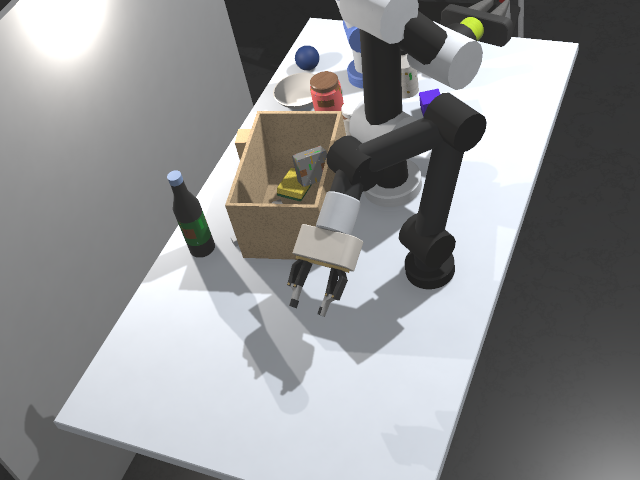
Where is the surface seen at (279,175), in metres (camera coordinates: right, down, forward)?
(-0.098, -0.156, 2.130)

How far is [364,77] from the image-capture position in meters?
1.804

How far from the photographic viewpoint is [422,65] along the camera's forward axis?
70.45 inches

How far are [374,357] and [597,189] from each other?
161.3cm

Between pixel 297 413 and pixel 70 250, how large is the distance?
0.814 metres

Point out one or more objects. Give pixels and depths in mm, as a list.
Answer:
- bottle [190, 218]: 1902 mm
- bowl [294, 91]: 2335 mm

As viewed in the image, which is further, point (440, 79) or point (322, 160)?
point (322, 160)

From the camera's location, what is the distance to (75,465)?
2.363 metres

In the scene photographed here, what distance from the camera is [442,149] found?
1632 mm

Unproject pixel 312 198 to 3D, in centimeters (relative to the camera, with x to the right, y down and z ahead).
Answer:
(-1.8, -9.7, 206.0)

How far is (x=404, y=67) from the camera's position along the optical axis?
2.180 m

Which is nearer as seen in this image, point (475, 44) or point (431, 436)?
point (431, 436)

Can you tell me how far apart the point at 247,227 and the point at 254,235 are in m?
0.027

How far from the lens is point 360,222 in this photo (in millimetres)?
1989

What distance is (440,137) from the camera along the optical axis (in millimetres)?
1617

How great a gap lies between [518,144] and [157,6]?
1012mm

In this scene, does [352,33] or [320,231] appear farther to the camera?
[352,33]

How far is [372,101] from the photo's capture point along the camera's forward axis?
5.993 ft
